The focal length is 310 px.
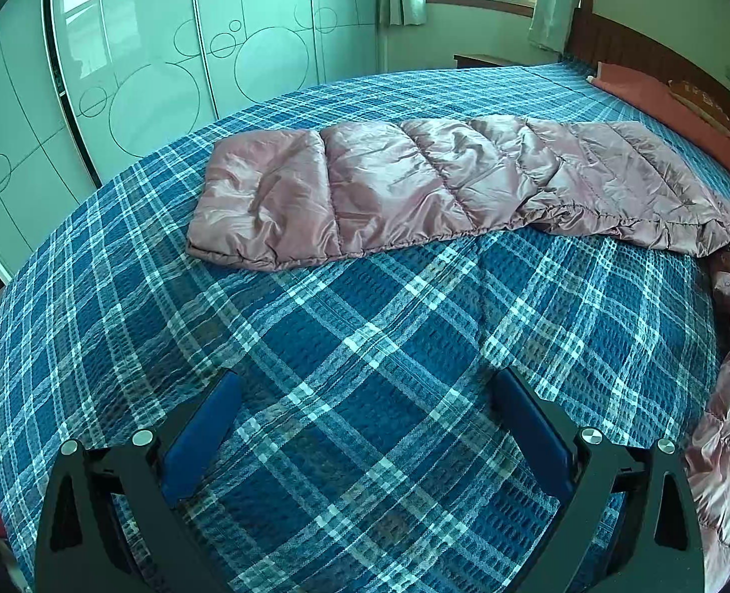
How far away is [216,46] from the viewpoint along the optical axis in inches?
43.71

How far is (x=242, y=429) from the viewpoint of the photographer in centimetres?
10.7

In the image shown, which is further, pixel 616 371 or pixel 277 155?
pixel 277 155

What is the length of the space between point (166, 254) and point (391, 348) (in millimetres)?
156

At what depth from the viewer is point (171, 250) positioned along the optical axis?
0.567ft

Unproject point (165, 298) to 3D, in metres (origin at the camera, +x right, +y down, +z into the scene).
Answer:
(-0.113, 0.002, 0.148)

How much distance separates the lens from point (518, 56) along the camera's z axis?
1265 mm

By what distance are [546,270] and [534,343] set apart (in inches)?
2.02

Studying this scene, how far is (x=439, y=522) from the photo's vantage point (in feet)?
0.274

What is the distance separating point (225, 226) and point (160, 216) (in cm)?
9.7

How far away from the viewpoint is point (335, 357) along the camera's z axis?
127mm

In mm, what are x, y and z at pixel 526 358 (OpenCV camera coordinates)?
(71, 28, 120)

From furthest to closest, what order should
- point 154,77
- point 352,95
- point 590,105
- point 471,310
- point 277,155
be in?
point 154,77 → point 590,105 → point 352,95 → point 277,155 → point 471,310

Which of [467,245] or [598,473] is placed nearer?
[598,473]

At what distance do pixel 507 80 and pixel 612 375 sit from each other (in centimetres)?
61.8

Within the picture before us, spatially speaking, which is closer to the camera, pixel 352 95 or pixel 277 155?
pixel 277 155

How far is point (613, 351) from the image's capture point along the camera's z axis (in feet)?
0.382

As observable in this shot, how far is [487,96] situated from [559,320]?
38.1 cm

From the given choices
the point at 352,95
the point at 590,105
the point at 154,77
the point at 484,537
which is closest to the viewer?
the point at 484,537

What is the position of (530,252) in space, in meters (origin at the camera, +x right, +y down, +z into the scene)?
(0.097, -0.025, 0.160)

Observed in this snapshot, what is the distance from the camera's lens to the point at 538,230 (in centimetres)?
17.2

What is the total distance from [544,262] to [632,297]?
6.7cm

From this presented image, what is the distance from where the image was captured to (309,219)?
0.160 meters
